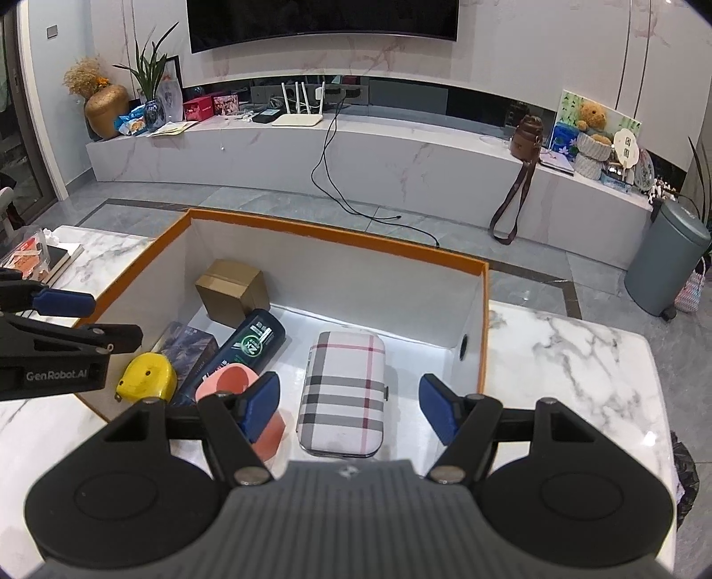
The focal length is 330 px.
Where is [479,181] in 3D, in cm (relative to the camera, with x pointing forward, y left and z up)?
(107.6, -46.0, 42.3)

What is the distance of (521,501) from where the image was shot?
0.045m

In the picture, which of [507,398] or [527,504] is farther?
[507,398]

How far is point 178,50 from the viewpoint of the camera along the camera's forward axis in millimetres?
1200

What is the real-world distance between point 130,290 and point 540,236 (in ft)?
4.252

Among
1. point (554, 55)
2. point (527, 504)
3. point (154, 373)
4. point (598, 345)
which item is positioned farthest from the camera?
point (554, 55)

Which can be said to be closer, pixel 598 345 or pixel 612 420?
pixel 612 420

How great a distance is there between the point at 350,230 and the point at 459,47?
84.7 centimetres

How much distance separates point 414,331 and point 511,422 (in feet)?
0.778

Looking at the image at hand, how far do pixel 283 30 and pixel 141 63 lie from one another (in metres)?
0.875

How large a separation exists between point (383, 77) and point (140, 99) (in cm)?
146.7

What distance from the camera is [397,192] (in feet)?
3.992

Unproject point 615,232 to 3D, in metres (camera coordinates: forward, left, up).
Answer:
(0.968, -1.022, 0.263)

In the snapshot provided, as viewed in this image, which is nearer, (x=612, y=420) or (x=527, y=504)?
(x=527, y=504)

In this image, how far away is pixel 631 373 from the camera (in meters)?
0.287

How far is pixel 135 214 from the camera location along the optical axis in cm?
133.7

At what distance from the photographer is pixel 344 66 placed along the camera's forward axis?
113.6cm

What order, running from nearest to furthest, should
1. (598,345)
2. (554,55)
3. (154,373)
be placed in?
(154,373)
(598,345)
(554,55)

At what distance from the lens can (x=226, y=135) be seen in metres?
1.250

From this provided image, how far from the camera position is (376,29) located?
0.904m

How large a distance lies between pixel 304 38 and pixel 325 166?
607mm

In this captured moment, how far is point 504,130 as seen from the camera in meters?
1.183

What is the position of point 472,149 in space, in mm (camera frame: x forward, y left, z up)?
(1027, -425, 526)
